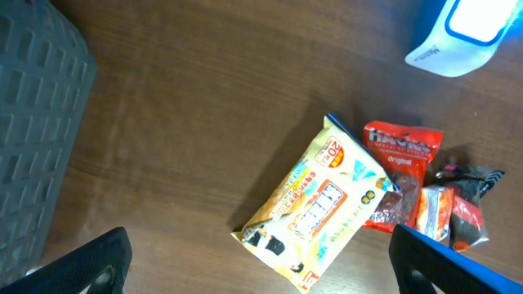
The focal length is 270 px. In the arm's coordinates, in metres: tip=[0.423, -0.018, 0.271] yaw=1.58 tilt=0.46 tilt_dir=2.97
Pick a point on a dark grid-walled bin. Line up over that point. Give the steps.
Dark grid-walled bin: at (47, 64)
Going straight down, the gripper lands at: (243, 169)
Gap right in the picture: about -0.181 m
Gap up in the picture: about 0.107 m
Picture right, in the arm's axes = (cos(yaw), sin(yaw)) = (cos(1.58), sin(1.58)) = (-0.009, 1.000)
Picture up, in the arm's axes = (-sin(yaw), cos(yaw)) = (-1.000, -0.009)
Move = gap right * picture right + gap up * picture up = -0.181 * (-0.009, 1.000) + 0.107 * (-1.000, -0.009) = (-0.105, -0.182) m
Goal = tip + move = (0.423, -0.018) + (-0.105, -0.182) = (0.318, -0.200) m
Distance to move = sqrt((-0.105)^2 + (-0.182)^2) = 0.210 m
Lined up already (within 0.02 m)? 0.210 >= 0.02, so no
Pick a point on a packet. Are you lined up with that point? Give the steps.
Packet: at (297, 233)
Going straight down, the gripper lands at: (243, 169)
Gap right in the picture: about 0.069 m
Gap up in the picture: about -0.081 m
Picture right, in the arm's axes = (cos(yaw), sin(yaw)) = (cos(1.58), sin(1.58)) = (-0.009, 1.000)
Picture up, in the arm's axes = (-sin(yaw), cos(yaw)) = (-1.000, -0.009)
Move = gap right * picture right + gap up * picture up = 0.069 * (-0.009, 1.000) + (-0.081) * (-1.000, -0.009) = (0.080, 0.070) m
Goal = tip + move = (0.423, -0.018) + (0.080, 0.070) = (0.503, 0.052) m
Distance to move = sqrt(0.080^2 + 0.070^2) = 0.106 m
Lined up (within 0.02 m)? 0.106 >= 0.02, so no
